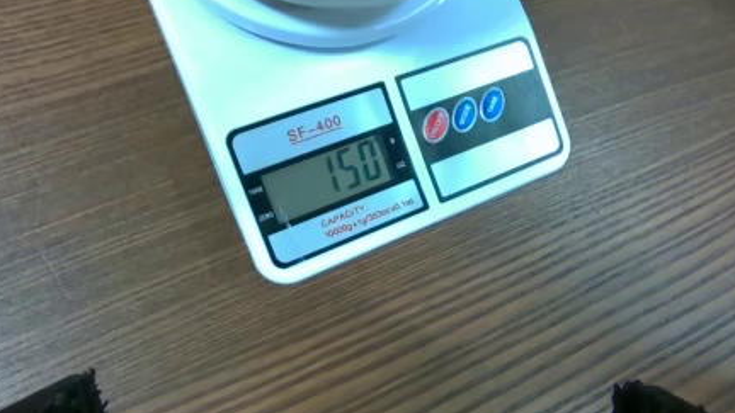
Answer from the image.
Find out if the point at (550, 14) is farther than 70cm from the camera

no

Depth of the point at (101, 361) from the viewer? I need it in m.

around 0.202m

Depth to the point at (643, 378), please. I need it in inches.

around 10.1in

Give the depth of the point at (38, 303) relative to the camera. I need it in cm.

around 20.0cm

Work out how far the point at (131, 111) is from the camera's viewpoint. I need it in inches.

around 8.6in

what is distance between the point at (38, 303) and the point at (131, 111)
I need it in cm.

around 8.0cm

